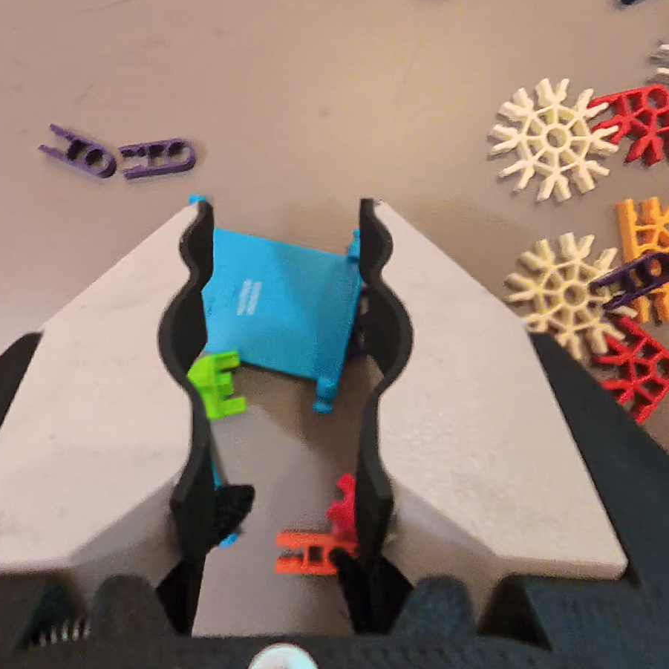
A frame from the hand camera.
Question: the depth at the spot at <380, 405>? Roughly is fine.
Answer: About 0.08 m

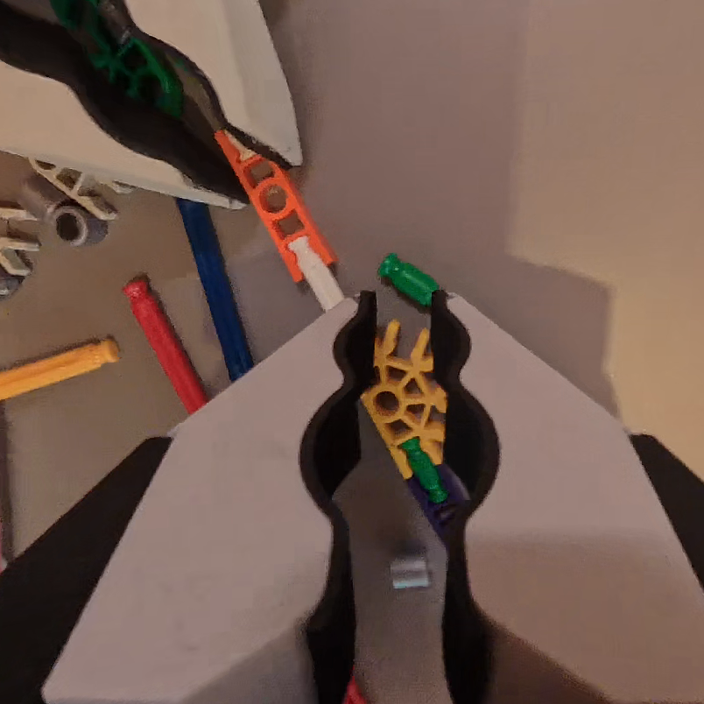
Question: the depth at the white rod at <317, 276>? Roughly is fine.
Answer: About 0.16 m

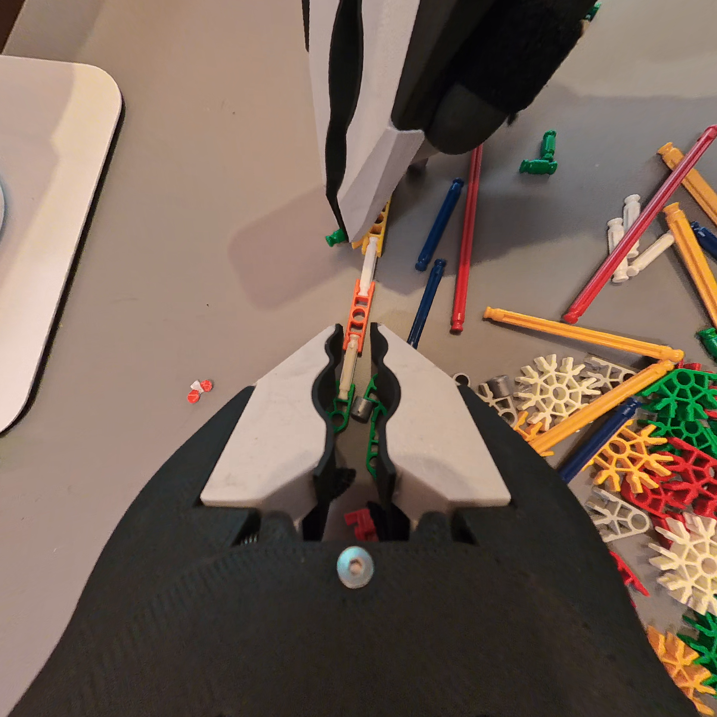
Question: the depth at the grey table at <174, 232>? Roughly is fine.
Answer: About 0.17 m

